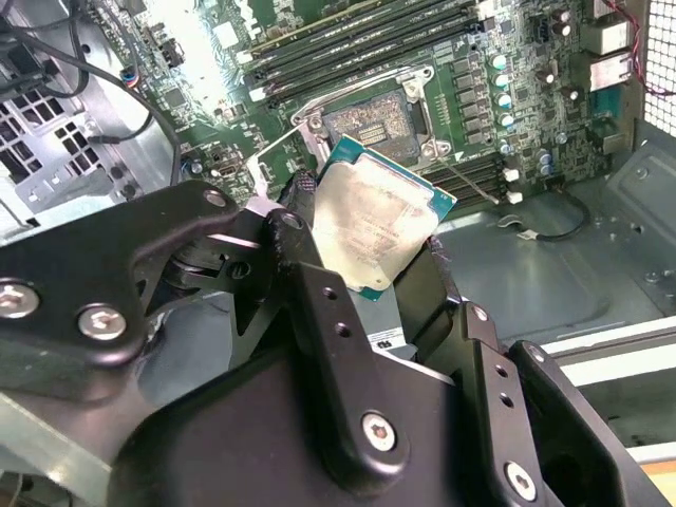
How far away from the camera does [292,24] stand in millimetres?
263

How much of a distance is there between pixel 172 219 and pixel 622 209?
0.273m

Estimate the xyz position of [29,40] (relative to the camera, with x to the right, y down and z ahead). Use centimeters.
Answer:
(-18.5, -12.7, 25.0)

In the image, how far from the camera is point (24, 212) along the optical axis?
0.254 m

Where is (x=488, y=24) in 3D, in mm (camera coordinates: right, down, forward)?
(90, -133, 244)

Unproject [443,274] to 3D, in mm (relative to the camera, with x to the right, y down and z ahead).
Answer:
(34, 7, 135)

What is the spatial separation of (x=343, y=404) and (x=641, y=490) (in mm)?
66

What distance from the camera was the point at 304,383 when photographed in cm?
7.2

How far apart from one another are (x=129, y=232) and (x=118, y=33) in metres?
0.255

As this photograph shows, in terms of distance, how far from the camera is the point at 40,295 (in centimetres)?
5.8

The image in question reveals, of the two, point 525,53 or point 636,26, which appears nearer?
point 636,26

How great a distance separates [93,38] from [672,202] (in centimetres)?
37.0

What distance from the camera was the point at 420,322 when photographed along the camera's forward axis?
13.2 centimetres

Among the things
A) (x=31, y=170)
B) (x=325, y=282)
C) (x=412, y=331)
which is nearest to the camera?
(x=325, y=282)

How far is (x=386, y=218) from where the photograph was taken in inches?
5.58

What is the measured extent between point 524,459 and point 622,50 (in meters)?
0.270

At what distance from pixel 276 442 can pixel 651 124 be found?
296mm

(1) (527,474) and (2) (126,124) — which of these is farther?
(2) (126,124)

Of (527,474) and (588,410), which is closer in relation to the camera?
(527,474)

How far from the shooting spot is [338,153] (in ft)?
0.437

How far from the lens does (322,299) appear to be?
3.31 inches

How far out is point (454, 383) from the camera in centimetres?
9.5

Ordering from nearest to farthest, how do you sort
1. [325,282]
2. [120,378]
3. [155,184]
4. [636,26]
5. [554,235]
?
[120,378] < [325,282] < [636,26] < [554,235] < [155,184]
